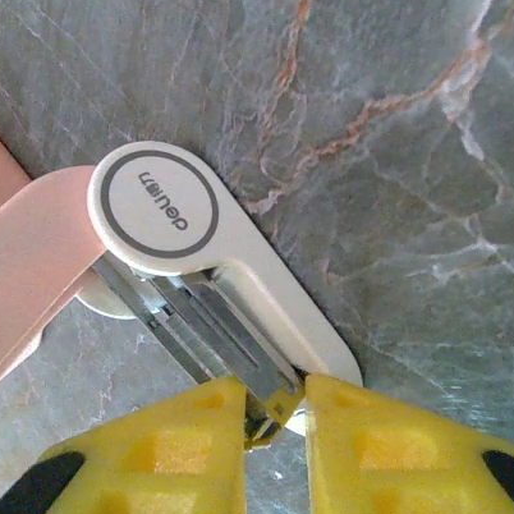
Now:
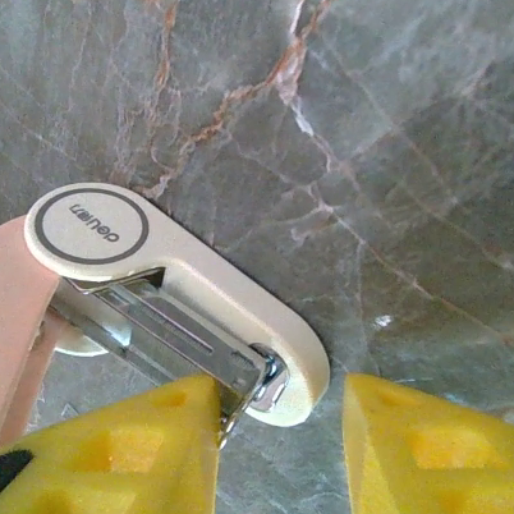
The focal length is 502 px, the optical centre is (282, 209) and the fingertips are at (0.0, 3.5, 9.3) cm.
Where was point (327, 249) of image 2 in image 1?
[480, 293]
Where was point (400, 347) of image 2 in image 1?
out of view
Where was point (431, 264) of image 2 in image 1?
out of view
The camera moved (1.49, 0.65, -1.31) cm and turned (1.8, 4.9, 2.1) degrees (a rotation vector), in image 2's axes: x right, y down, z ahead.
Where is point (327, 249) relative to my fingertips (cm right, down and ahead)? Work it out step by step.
Same point in image 1: (480, 293)
Lens distortion: small
Without the rotation = (480, 293) rotated by (-1.8, -4.9, -2.1) degrees = (436, 300)
Disparity in x = 436 - 327 = 109 px
Pixels from centre = 436 - 282 = 154 px
Depth = (focal length · move right - pixels from centre · move ahead) / disparity = (502 · 1.49 - 154 · (-1.31)) / 109 = (747.98 - (-201.74)) / 109 = 949.72 / 109 = 8.7 cm
Right of the camera = (x - centre x) · depth / focal length = (327 - 282) · 8.7 / 502 = 0.8 cm
Down from the camera = (y - centre y) · depth / focal length = (249 - 209) · 8.7 / 502 = 0.7 cm
Offset = (right, down, depth) - fingertips = (0.8, 0.7, 8.7) - (0.0, 3.5, 9.3) = (0.8, -2.8, -0.6) cm
Between the fingers? no
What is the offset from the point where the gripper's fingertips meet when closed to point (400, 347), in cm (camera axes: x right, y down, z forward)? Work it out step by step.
Same point in image 1: out of view, so can't triangulate
Depth ≈ 8.6 cm
Right of the camera = (x - centre x) · depth / focal length = (400 - 282) · 8.6 / 502 = 2.0 cm
Down from the camera = (y - centre y) · depth / focal length = (347 - 209) · 8.6 / 502 = 2.4 cm
Offset = (right, down, depth) - fingertips = (2.0, 2.4, 8.6) - (0.0, 3.5, 9.3) = (2.0, -1.1, -0.7) cm
Between the fingers? maybe
